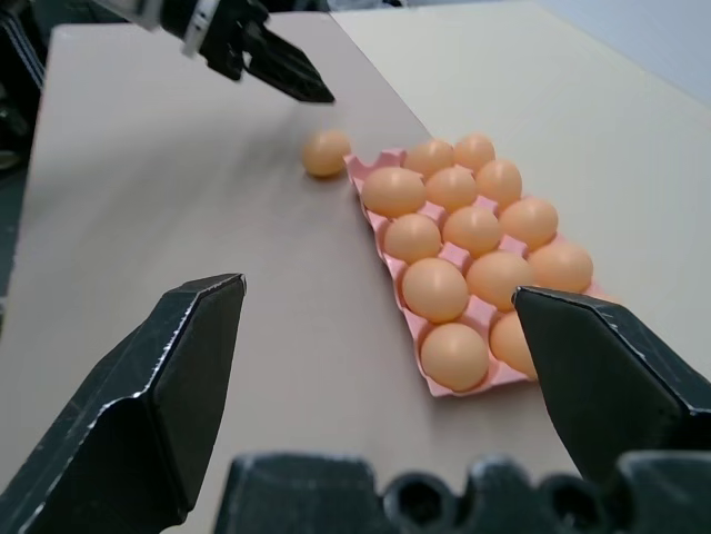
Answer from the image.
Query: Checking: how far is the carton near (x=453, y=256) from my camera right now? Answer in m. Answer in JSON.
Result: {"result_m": 0.298}
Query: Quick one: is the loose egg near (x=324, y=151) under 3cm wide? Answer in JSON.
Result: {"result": false}
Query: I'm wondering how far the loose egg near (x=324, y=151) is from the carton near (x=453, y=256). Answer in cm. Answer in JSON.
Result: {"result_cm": 15.5}
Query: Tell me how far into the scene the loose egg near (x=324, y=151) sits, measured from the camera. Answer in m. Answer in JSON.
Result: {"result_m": 0.382}
